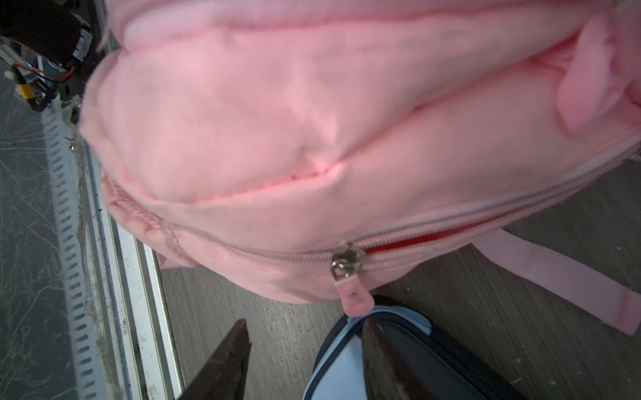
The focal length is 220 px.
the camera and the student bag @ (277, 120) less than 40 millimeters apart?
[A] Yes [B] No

[B] No

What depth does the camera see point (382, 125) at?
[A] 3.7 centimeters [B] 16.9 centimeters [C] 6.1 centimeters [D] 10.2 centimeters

[C] 6.1 centimeters

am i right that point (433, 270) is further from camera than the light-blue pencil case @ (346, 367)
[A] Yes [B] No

[A] Yes

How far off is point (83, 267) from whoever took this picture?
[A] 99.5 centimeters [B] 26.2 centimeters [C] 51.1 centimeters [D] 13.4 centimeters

[B] 26.2 centimeters

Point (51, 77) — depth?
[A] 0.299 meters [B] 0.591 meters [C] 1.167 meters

[A] 0.299 meters

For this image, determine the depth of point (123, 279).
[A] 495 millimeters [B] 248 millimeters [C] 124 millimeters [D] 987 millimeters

[B] 248 millimeters

